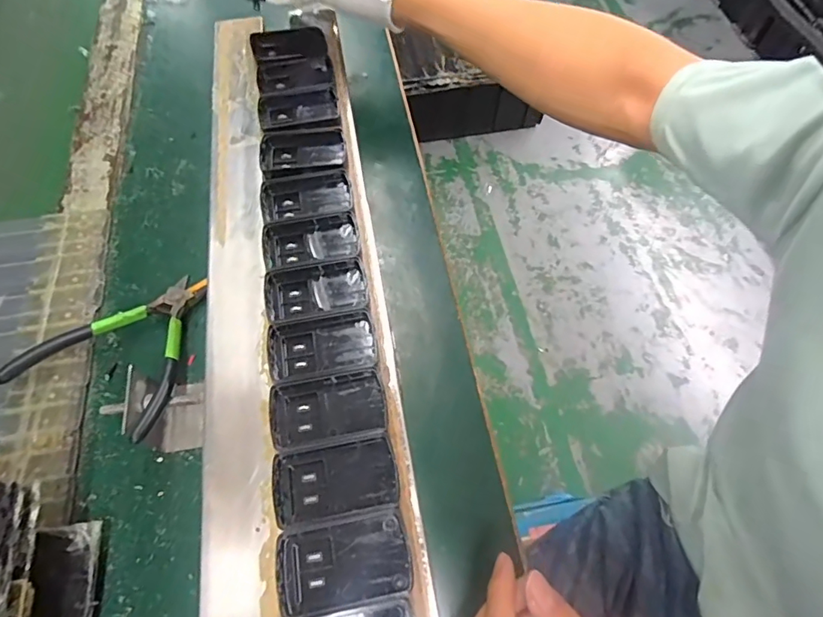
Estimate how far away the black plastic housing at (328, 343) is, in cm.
31.6
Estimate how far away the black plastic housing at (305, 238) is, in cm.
35.8
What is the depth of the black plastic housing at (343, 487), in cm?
27.8
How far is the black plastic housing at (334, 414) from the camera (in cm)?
29.8
